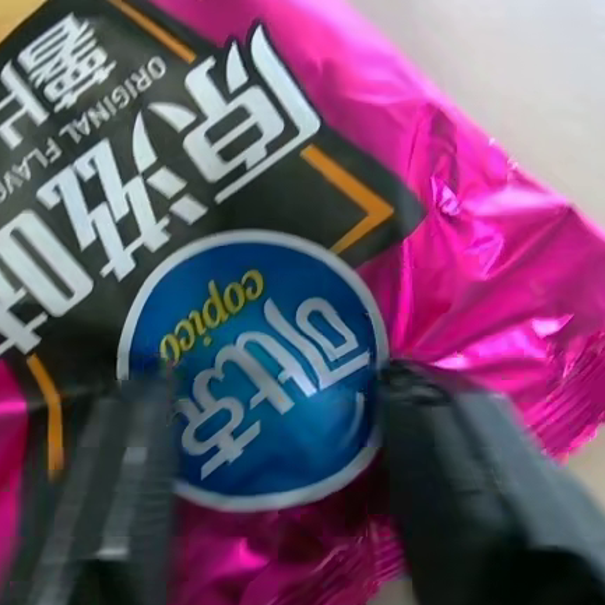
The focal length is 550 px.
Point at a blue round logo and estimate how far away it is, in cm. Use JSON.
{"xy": [271, 331], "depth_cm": 9.3}
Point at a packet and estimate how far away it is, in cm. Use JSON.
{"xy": [225, 192], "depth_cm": 9.8}
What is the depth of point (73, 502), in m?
0.060
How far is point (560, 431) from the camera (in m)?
0.097
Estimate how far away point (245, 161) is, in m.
0.098
